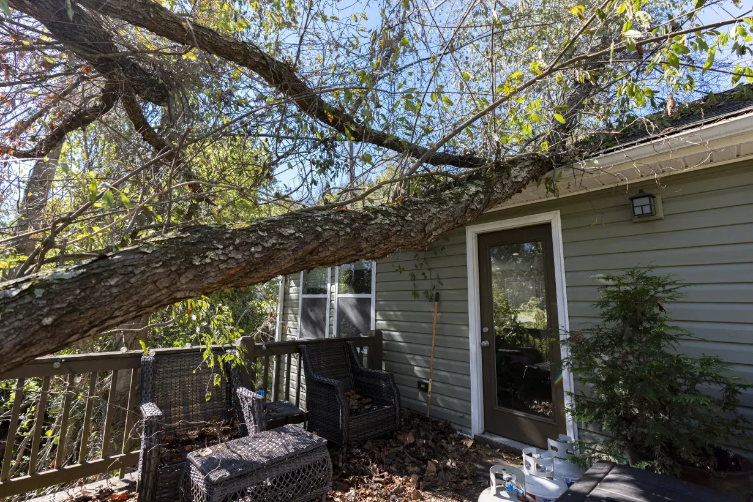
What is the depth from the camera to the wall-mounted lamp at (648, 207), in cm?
286.1
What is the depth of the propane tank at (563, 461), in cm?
256.8
